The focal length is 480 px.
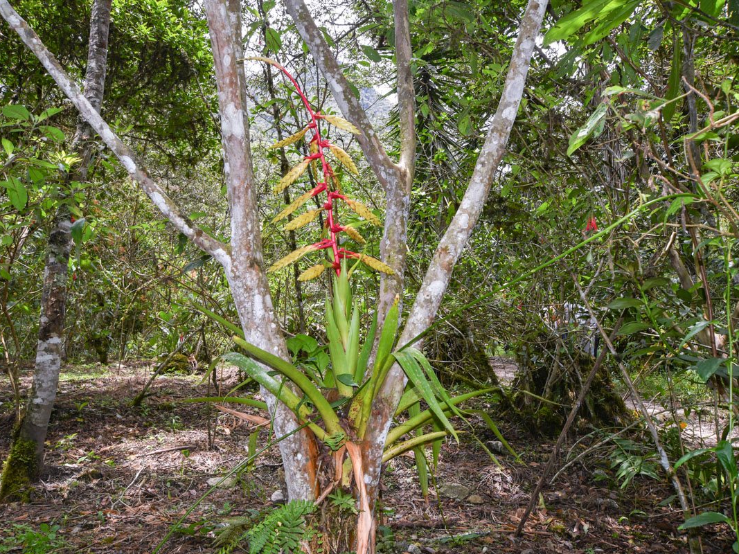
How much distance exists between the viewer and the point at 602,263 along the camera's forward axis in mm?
2405

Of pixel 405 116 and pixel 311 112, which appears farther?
pixel 405 116

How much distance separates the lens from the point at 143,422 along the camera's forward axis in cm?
443

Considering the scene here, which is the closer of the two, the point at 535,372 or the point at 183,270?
the point at 183,270

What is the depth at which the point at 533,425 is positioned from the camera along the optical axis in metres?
4.01

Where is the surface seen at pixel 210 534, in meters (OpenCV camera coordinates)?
(-0.78, 1.25, 2.28)

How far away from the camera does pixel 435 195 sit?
5399 millimetres

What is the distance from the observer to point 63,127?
4640mm

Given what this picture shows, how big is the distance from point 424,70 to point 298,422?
7.18 m

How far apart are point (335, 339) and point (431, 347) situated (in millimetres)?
3969

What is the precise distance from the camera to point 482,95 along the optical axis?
2881 mm

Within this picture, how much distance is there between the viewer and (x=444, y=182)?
15.5 feet

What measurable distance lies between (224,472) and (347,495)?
2.15 meters

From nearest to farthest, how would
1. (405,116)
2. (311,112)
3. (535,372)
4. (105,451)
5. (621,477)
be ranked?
(311,112), (405,116), (621,477), (105,451), (535,372)

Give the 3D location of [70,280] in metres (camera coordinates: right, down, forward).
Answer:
(-3.74, 0.05, 5.81)

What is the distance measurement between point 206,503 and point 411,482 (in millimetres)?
1332

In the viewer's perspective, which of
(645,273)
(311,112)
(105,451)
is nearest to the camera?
(311,112)

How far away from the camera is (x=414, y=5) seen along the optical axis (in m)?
2.22

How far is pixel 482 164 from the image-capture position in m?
1.61

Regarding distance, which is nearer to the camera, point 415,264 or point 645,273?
point 645,273

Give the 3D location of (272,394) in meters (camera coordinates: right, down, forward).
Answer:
(-0.28, 0.34, 1.38)

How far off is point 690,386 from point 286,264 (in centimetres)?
278

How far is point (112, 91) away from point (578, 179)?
5020mm
